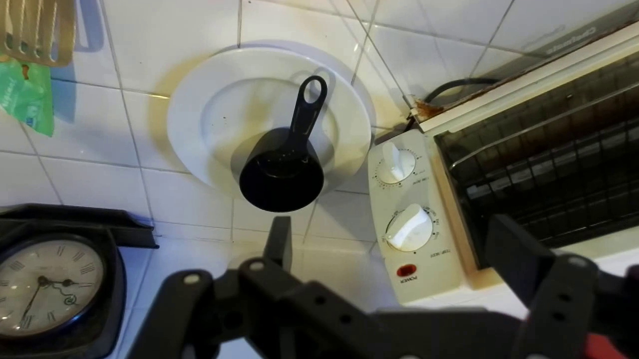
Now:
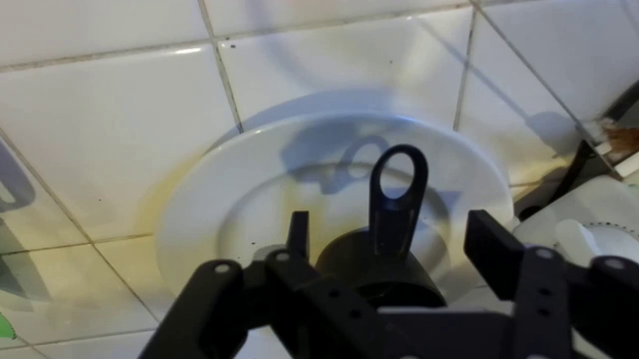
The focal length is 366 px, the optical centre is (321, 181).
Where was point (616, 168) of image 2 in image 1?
[420, 125]
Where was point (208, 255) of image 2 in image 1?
[195, 119]
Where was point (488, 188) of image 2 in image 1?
[361, 120]
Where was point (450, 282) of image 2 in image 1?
[332, 176]
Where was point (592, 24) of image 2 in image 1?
[422, 49]
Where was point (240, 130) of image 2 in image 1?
[238, 47]
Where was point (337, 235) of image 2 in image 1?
[274, 127]
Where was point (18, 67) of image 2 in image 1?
out of view
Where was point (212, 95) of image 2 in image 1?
[230, 23]
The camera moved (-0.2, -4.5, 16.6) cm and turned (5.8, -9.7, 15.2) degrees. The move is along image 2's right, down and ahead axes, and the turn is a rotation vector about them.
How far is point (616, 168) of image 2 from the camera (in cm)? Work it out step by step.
In image 1: (420, 125)
Lens distortion: small
Corrected for the turn = (420, 125) rotated by (-5.8, 9.7, -15.2) degrees = (473, 127)
Parallax in x = 473 - 616 = -143 px
Pixels from centre = 473 - 321 = 152 px
Depth = (focal length * move right - pixels from centre * move ahead) / parallax = (366 * (-0.2) - 152 * 16.6) / (-143) = (-73.2 - 2523.2) / (-143) = -2596.4 / (-143) = 18.2 cm
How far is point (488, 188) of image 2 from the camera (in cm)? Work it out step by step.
In image 1: (361, 120)
Lens distortion: small
Corrected for the turn = (361, 120) rotated by (-5.8, 9.7, -15.2) degrees = (411, 139)
Parallax in x = 411 - 488 = -77 px
Pixels from centre = 411 - 321 = 90 px
Depth = (focal length * move right - pixels from centre * move ahead) / parallax = (366 * (-0.2) - 90 * 16.6) / (-77) = (-73.2 - 1494) / (-77) = -1567.2 / (-77) = 20.4 cm
